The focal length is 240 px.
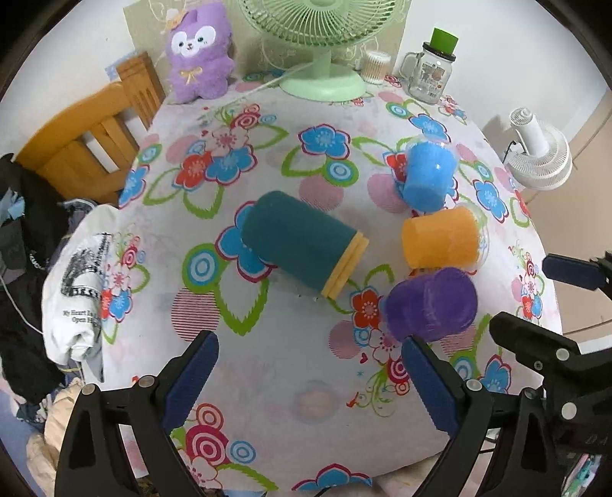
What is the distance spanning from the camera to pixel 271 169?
288 mm

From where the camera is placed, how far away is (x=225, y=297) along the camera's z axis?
0.231 metres

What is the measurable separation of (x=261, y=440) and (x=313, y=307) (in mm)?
149

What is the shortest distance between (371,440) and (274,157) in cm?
36.2

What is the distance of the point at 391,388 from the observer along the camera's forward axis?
205 mm

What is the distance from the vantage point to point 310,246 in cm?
19.4

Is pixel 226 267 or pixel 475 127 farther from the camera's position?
pixel 475 127

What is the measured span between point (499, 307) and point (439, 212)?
0.538 ft

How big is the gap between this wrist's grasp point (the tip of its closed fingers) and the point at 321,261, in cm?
7.3

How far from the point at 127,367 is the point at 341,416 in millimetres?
245

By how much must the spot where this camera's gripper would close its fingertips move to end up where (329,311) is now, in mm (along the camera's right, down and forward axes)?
(22, 10, 99)

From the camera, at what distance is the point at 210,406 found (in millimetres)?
191

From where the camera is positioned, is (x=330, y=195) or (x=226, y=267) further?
(x=330, y=195)

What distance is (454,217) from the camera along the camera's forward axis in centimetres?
20.3

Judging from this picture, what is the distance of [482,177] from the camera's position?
31.1 cm

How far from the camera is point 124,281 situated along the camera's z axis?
22.9 cm

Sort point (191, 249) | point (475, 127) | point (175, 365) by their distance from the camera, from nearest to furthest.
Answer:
1. point (175, 365)
2. point (191, 249)
3. point (475, 127)

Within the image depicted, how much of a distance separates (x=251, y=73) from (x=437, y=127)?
419 millimetres

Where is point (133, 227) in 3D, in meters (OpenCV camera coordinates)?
(-0.240, -0.054, 0.254)

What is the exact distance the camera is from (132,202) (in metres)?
0.268

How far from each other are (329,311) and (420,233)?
0.118m

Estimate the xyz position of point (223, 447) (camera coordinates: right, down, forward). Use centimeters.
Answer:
(-8.6, 18.7, 17.6)

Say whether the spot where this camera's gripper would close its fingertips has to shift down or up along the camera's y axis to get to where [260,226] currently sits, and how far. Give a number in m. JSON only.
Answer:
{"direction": "up", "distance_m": 0.070}

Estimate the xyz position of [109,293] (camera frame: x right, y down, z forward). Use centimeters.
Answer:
(-25.7, 3.5, 22.2)

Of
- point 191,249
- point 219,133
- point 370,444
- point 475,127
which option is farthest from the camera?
point 475,127

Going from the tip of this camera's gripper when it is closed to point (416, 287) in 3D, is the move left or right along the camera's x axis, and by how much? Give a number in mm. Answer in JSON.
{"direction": "right", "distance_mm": 89}
